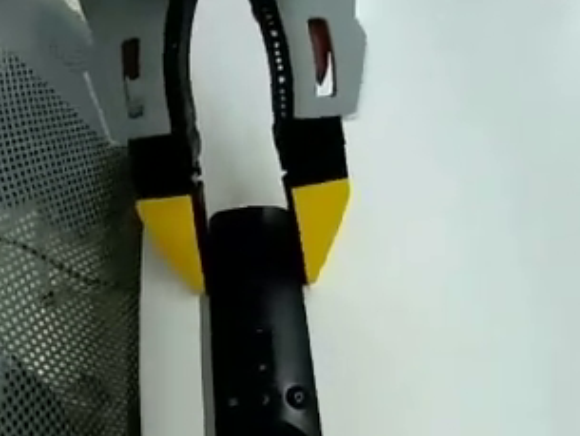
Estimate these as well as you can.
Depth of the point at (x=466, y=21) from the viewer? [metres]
Approximately 0.342 m.
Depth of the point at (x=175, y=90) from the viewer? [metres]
Approximately 0.129 m.
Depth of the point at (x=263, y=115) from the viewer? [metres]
Approximately 0.238 m.
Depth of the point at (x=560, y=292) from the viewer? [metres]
Approximately 0.166 m.
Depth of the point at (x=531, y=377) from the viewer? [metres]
Approximately 0.141 m.
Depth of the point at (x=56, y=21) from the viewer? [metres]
Approximately 0.187 m.
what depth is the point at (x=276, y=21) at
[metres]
Somewhere near 0.123 m.
